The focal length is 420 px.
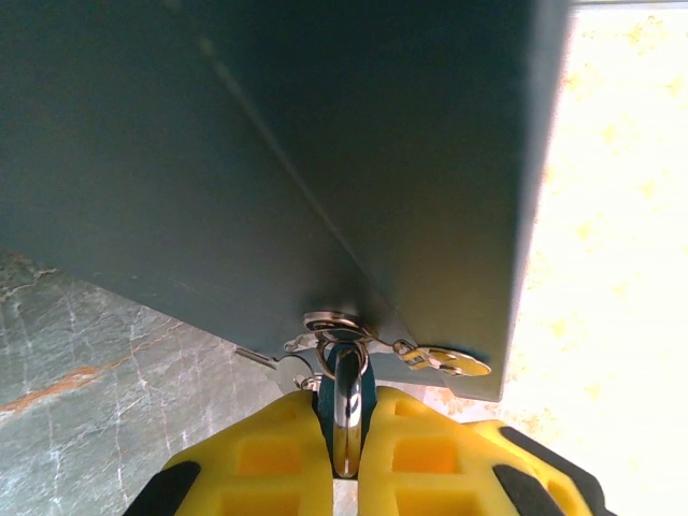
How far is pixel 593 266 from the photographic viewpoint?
57.6cm

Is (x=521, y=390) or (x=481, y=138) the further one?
(x=521, y=390)

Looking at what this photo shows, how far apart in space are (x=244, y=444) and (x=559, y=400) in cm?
61.3

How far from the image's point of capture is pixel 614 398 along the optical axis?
545mm

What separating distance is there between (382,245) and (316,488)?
3.4cm

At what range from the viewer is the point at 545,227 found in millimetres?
608

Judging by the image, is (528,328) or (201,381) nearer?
(201,381)

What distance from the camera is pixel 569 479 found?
133mm

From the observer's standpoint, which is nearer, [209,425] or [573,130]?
[209,425]

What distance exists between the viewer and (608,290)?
564mm

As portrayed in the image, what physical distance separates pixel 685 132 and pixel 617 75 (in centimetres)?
11.9

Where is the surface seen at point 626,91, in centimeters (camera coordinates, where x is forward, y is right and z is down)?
(58.8, 40.3, -23.5)

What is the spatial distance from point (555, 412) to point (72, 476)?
0.60 metres

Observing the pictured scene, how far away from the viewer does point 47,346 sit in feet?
0.34

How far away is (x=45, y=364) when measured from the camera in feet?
0.34

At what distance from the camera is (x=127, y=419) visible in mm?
132

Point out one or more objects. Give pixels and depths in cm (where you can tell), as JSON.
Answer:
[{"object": "metal hasp", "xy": [331, 324], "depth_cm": 7.9}, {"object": "brass-coloured key", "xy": [443, 362]}, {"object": "small padlock", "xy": [346, 390], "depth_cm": 7.5}]

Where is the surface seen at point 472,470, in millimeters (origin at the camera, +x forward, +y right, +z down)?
(61, 19, 31)
